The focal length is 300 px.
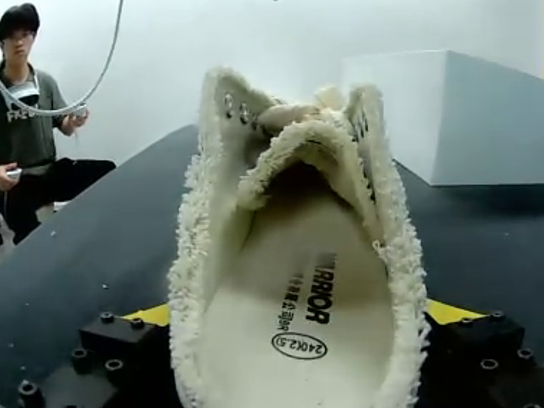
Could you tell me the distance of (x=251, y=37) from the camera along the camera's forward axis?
4.340ft

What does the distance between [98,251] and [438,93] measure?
321 mm

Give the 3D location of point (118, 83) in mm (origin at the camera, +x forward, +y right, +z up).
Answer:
(1441, -881, 659)

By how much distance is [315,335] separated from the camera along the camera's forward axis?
0.083 metres

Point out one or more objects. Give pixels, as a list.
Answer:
- insole [291, 301]

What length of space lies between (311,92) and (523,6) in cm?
143.2

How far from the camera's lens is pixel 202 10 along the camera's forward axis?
1.267 m

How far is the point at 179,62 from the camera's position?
1389 millimetres

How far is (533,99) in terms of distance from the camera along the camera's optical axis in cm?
23.4

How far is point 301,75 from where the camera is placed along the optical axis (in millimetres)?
1388

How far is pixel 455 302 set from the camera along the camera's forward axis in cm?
12.6

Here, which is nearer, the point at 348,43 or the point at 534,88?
the point at 534,88

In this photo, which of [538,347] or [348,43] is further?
[348,43]

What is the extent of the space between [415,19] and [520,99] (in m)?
1.322

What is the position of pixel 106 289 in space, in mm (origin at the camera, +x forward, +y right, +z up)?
(144, -92, -47)

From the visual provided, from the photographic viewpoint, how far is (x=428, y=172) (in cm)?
28.4

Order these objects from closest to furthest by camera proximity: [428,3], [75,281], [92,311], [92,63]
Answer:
[92,311] → [75,281] → [428,3] → [92,63]

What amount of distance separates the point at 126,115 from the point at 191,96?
1.353 feet
